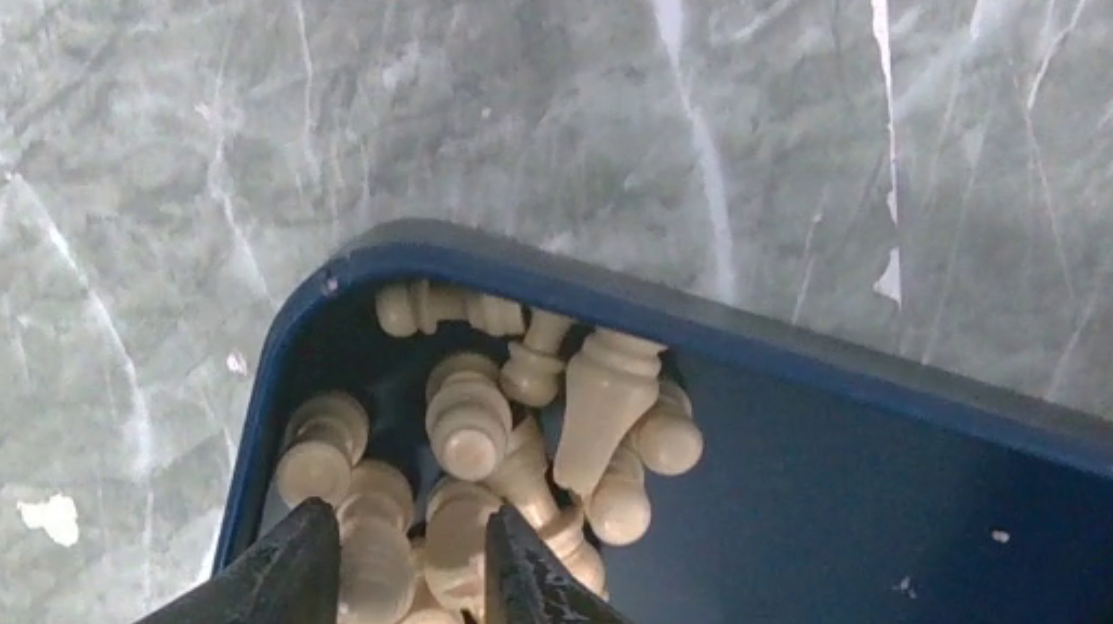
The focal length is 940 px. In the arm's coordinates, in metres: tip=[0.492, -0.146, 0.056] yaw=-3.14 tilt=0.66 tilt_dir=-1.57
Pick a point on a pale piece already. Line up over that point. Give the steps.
Pale piece already: at (614, 370)
Where the gripper would land: (419, 445)
Offset right in the image ≈ 0.035 m
Offset up in the image ≈ 0.021 m
Image right, in the arm's axes = (cos(yaw), sin(yaw)) = (cos(-3.14), sin(-3.14)) = (-1.000, -0.002)
Image up, in the arm's axes = (-sin(yaw), cos(yaw)) = (0.002, -1.000)
Move = offset right · image right + offset up · image up = 0.035 · (-1.000, -0.002) + 0.021 · (0.002, -1.000) = (-0.035, -0.021) m
Goal = tip + move = (0.492, -0.146) + (-0.035, -0.021) = (0.457, -0.167) m
Length of the move = √((-0.035)² + (-0.021)²) = 0.041 m
Lined up before the move (within 0.02 m)? 0.041 ≥ 0.02, so no
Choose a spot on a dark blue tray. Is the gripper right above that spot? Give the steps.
Dark blue tray: at (926, 536)
Where the gripper would land: (419, 445)
Offset right in the image ≈ 0.108 m
Offset up in the image ≈ -0.020 m
Image right, in the arm's axes = (cos(yaw), sin(yaw)) = (cos(-3.14), sin(-3.14)) = (-1.000, -0.002)
Image up, in the arm's axes = (-sin(yaw), cos(yaw)) = (0.002, -1.000)
Move = offset right · image right + offset up · image up = 0.108 · (-1.000, -0.002) + (-0.020) · (0.002, -1.000) = (-0.108, 0.020) m
Goal = tip + move = (0.492, -0.146) + (-0.108, 0.020) = (0.384, -0.126) m
Length of the move = √((-0.108)² + 0.020²) = 0.110 m
Lined up (within 0.02 m)? 0.110 ≥ 0.02, so no
